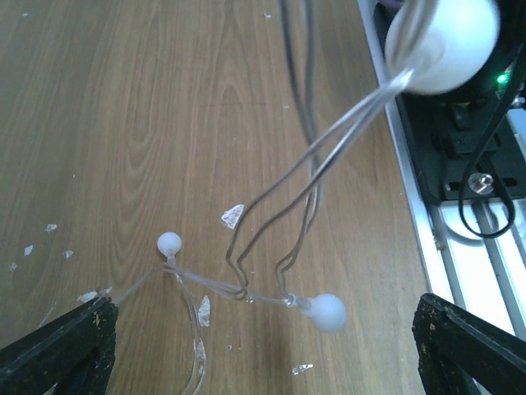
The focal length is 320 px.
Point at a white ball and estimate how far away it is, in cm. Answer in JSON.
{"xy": [168, 243], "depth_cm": 22.2}
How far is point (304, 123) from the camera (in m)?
0.255
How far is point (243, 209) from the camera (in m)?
0.230
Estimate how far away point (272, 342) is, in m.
0.193
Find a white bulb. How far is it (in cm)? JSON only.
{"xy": [327, 312], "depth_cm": 19.6}
